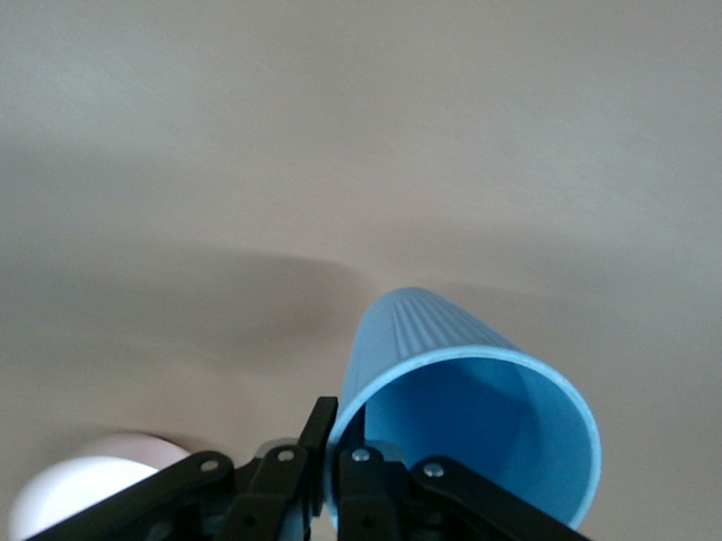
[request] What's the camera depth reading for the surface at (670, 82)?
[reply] 289 millimeters
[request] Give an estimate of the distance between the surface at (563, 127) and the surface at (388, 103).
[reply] 119 millimeters
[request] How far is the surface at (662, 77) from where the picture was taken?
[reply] 288 millimeters
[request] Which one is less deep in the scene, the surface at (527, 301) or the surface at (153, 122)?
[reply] the surface at (153, 122)
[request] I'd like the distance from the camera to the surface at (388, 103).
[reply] 278 millimeters
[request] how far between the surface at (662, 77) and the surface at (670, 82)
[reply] 7 millimeters
